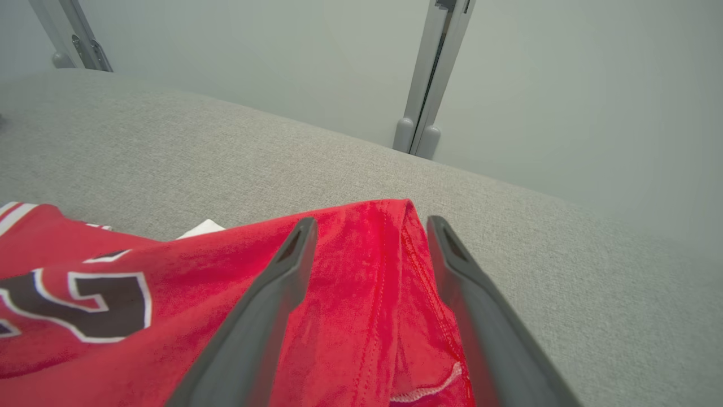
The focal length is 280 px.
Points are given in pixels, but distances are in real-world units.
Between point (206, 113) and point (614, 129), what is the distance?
2.398 feet

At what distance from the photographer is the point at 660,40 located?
425 millimetres

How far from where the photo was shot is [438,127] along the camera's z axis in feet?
2.169

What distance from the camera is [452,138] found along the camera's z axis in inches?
26.25

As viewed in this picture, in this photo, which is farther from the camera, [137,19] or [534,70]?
[137,19]

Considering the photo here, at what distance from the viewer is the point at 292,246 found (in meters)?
0.092

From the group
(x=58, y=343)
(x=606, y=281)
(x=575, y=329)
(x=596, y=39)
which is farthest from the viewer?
(x=596, y=39)

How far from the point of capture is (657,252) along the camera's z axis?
0.293 metres

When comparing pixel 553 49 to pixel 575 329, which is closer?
pixel 575 329

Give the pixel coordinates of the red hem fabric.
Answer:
(362, 294)

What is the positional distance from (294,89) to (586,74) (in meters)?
0.628

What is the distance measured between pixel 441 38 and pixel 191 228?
556mm

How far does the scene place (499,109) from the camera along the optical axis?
23.19 inches

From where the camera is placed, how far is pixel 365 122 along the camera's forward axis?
71.6cm

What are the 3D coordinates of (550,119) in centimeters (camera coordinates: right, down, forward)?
(39.3, -17.2, 56.7)

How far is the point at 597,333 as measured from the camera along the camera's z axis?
0.213 meters

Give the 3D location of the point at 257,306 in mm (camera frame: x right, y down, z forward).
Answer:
(-25, 26, 68)

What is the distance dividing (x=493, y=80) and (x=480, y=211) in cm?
39.3
